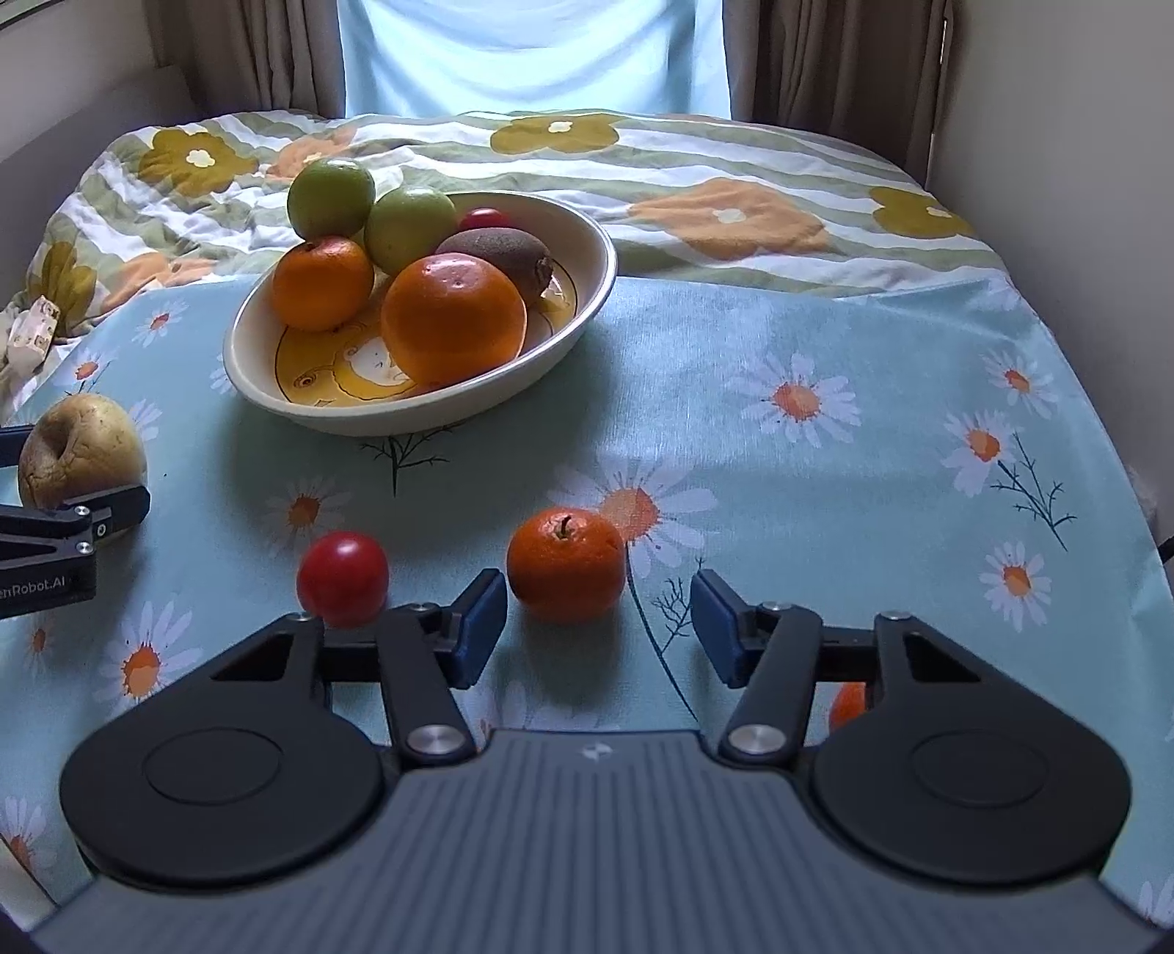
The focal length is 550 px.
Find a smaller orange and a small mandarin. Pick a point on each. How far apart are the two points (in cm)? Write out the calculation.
Smaller orange: at (323, 283), depth ≈ 24.6 cm
Small mandarin: at (565, 566), depth ≈ 15.4 cm
Difference across the image ≈ 17.5 cm
Depth difference = 24.6 - 15.4 = 9.2 cm
Total distance = √(difference across the image² + depth difference²) = √(17.5² + 9.2²) = 19.8 cm
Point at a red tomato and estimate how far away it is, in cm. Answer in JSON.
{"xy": [343, 577], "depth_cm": 15.7}
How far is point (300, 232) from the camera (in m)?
0.263
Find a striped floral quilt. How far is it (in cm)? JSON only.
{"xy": [660, 162], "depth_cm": 87.5}
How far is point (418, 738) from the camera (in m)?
0.058
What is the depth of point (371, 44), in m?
1.204
